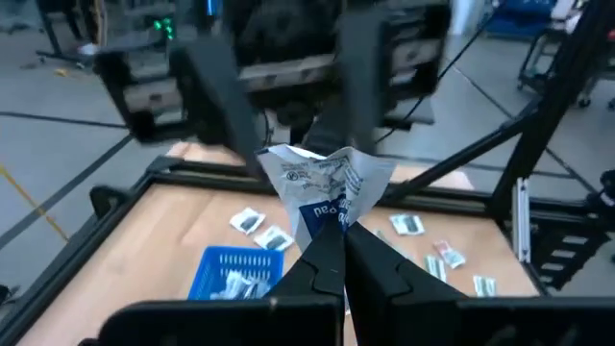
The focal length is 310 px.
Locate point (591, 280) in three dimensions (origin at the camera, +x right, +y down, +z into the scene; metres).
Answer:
(1.501, 0.553, 1.645)

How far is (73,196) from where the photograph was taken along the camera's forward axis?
188.6 centimetres

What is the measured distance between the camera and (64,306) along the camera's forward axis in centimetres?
41.8

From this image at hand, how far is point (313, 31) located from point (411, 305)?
150mm

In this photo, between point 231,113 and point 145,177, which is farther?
point 145,177

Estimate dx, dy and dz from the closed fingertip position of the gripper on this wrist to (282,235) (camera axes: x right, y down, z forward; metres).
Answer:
(-0.060, 0.086, 0.444)

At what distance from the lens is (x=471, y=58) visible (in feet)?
17.104

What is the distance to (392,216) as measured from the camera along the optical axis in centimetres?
62.5

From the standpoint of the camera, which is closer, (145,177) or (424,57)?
(424,57)

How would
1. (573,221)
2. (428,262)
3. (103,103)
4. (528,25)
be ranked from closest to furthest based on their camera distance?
1. (428,262)
2. (573,221)
3. (103,103)
4. (528,25)

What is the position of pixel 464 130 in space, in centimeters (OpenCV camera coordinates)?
(152.0, -45.5, 304.6)

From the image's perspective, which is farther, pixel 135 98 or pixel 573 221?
pixel 573 221

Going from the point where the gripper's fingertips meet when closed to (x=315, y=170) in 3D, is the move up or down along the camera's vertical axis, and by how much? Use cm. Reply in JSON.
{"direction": "up", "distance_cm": 2.1}

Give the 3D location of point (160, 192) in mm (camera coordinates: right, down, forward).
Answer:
(-303, 33, 630)

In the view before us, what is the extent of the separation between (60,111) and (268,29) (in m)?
3.474

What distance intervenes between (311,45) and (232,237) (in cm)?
44.2

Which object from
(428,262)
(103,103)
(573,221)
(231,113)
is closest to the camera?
(231,113)

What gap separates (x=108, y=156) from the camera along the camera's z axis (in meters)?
2.274

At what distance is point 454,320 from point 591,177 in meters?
3.365

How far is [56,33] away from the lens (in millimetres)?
4106

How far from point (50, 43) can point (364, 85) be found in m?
5.619

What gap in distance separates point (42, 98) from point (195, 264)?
11.685 ft

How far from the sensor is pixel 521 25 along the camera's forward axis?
500.2 cm

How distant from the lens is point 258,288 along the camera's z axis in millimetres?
444

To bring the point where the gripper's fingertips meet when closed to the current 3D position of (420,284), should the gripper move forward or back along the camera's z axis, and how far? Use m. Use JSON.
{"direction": "back", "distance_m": 0.048}

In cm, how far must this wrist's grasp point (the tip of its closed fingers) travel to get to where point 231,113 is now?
6.6

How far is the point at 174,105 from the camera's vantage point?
0.166m
